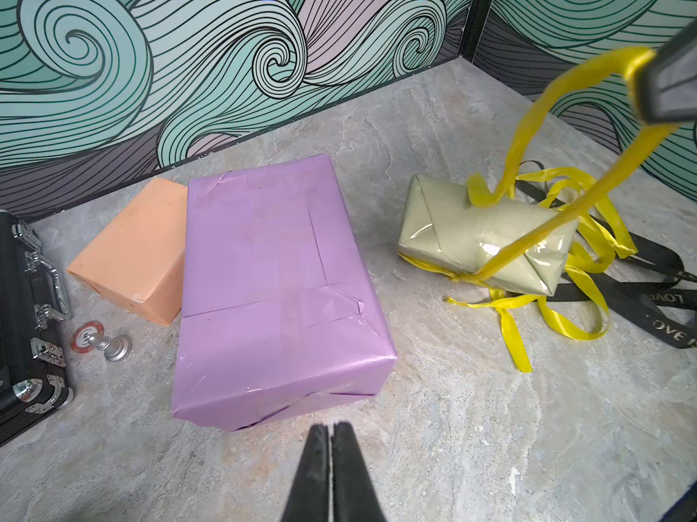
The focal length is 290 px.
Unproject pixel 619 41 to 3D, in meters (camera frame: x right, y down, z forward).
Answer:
(0.473, -0.361, 0.556)

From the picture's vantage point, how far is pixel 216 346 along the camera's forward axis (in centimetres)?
22.4

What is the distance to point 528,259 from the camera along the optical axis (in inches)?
10.21

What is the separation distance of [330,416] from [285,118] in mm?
557

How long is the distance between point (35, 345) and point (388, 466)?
0.399 meters

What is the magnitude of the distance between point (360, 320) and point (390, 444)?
0.509 feet

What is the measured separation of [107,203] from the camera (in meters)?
0.481

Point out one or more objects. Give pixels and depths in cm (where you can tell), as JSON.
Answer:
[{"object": "olive-green box", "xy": [473, 235], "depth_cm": 26.4}, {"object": "loose black lettered ribbon", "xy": [681, 312]}, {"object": "poker chip", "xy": [80, 343]}, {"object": "tan-peach box", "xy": [133, 253], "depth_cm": 34.8}]

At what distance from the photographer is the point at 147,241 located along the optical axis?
1.173ft

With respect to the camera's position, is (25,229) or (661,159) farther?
(661,159)

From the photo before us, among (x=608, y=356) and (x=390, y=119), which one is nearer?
(x=608, y=356)

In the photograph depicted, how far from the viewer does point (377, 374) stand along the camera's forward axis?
0.247m

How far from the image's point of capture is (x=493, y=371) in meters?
0.350

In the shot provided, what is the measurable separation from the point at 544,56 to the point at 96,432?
0.969 metres

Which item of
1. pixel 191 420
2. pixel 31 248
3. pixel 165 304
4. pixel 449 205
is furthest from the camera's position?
pixel 31 248

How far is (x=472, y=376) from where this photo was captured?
347 mm

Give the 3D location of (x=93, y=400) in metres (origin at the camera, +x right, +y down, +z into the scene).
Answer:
(-0.298, 0.152, 0.317)

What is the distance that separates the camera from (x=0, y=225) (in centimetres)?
37.2
